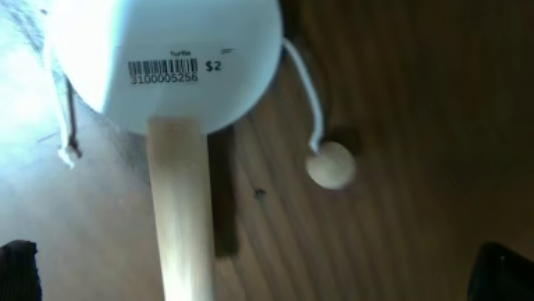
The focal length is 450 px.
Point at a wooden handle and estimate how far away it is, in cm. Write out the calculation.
Location: (178, 142)
Endpoints: (155, 220), (211, 215)
Size in the image = sqrt((211 - 155)^2 + (220 - 215)^2) = 56 px
Real size: about 1.4 cm
Depth = focal length * real size / size in the image = 450 * 1.4 / 56 = 11.2 cm
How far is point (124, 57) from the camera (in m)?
0.103
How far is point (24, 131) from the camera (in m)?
0.121
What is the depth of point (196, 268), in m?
0.123
